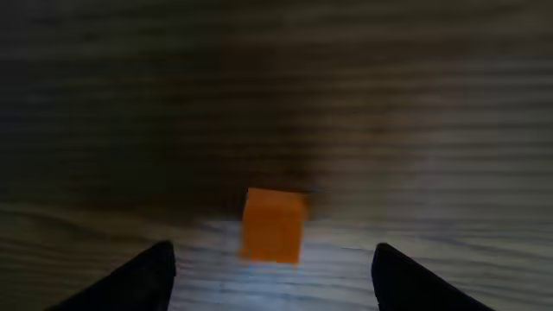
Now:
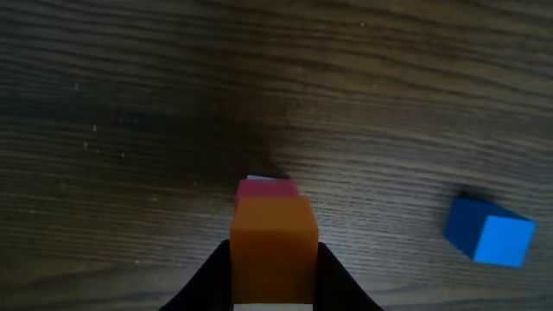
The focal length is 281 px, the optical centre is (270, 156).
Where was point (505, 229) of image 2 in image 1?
out of view
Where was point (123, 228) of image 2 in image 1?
out of view
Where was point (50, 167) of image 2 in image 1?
out of view
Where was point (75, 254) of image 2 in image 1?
out of view
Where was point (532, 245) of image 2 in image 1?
out of view
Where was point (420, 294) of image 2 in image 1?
out of view
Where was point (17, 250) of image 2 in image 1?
out of view
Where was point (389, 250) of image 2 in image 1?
out of view
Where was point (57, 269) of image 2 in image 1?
out of view
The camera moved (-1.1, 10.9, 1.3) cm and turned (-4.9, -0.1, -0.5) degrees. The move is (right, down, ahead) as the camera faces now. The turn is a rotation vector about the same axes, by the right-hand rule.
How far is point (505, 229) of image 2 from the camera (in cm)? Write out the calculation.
Match in image 1: out of view, so can't triangulate
Estimated depth ≈ 14.0 cm
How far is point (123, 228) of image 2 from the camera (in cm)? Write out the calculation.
Match in image 1: out of view, so can't triangulate
Estimated depth ≈ 16.2 cm
